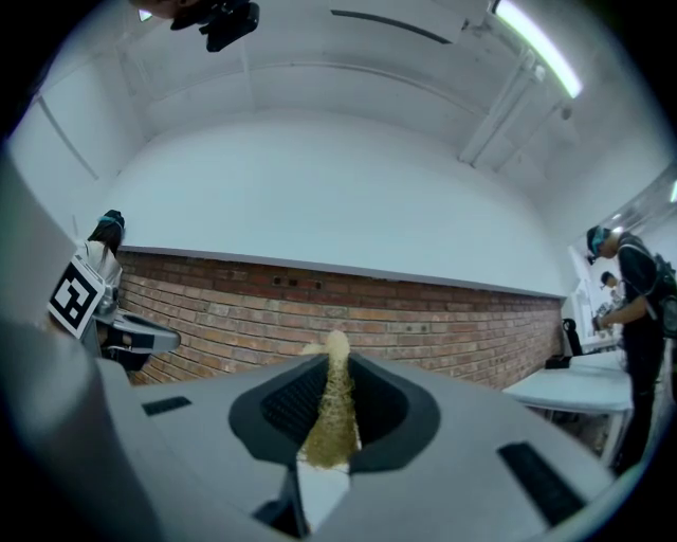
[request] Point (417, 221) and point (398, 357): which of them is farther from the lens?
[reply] point (417, 221)
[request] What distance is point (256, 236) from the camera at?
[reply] 623 millimetres
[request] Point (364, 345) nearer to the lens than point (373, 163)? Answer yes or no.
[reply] yes
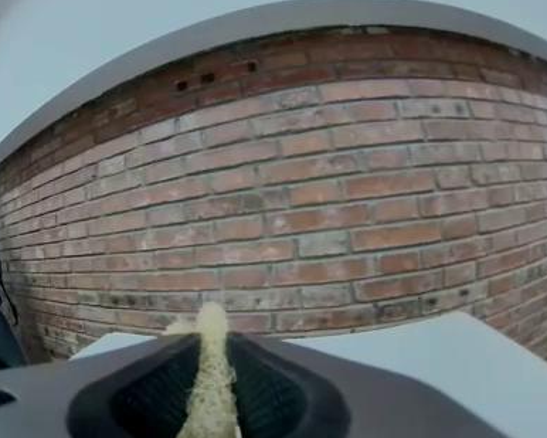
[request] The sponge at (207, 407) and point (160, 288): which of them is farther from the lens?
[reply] point (160, 288)
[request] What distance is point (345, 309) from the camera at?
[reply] 489 millimetres
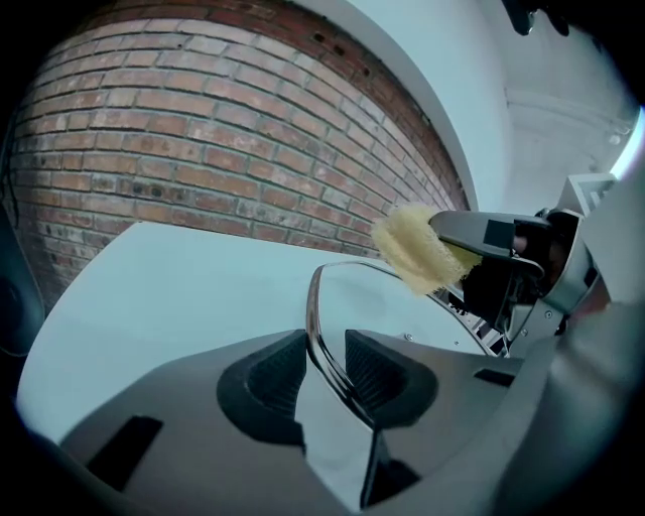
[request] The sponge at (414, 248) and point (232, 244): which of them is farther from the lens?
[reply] point (232, 244)
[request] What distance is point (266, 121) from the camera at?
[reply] 303 millimetres
